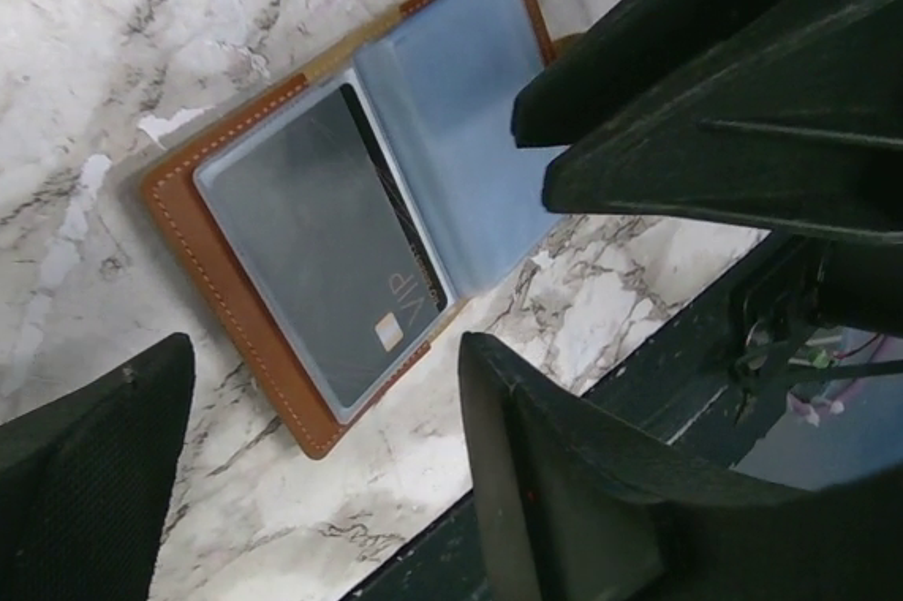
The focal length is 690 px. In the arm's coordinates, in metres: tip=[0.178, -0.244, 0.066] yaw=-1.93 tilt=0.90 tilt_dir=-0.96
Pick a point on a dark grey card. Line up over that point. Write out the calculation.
Dark grey card: pixel (299, 190)
Where the gripper would land: (231, 305)
Offset right in the image ≈ 0.023 m
Offset up in the image ≈ 0.030 m
Image right, in the arm's axes = (cos(yaw), sin(yaw)) = (cos(-1.93), sin(-1.93)) = (-0.352, -0.936)
Image up, in the arm's axes = (-sin(yaw), cos(yaw)) = (0.936, -0.352)
Move = offset right * image right + offset up * image up = 0.023 * (-0.352, -0.936) + 0.030 * (0.936, -0.352) = (0.020, -0.032) m
Target = tip + move = (0.178, -0.244) + (0.020, -0.032) = (0.198, -0.276) m
Length of the move = sqrt(0.020^2 + (-0.032)^2) = 0.038 m
Lined up before moving (within 0.02 m)? 0.038 >= 0.02, so no
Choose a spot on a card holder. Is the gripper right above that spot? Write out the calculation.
Card holder: pixel (345, 206)
Where the gripper would land: (231, 305)
Offset right in the image ≈ 0.039 m
Offset up in the image ≈ 0.024 m
Image right, in the arm's axes = (cos(yaw), sin(yaw)) = (cos(-1.93), sin(-1.93)) = (-0.352, -0.936)
Image up, in the arm's axes = (-sin(yaw), cos(yaw)) = (0.936, -0.352)
Move = offset right * image right + offset up * image up = 0.039 * (-0.352, -0.936) + 0.024 * (0.936, -0.352) = (0.009, -0.045) m
Target = tip + move = (0.178, -0.244) + (0.009, -0.045) = (0.187, -0.289) m
Length of the move = sqrt(0.009^2 + (-0.045)^2) = 0.046 m
Lined up (within 0.02 m)? 0.046 >= 0.02, so no
